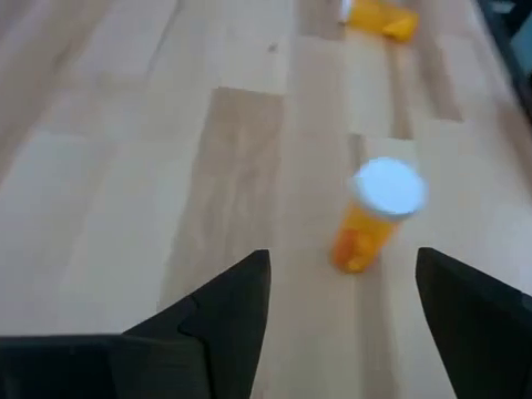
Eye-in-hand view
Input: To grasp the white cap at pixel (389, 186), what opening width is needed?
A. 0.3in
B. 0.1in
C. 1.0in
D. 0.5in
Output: C.
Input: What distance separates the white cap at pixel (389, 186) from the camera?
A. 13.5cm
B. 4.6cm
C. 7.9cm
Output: A.
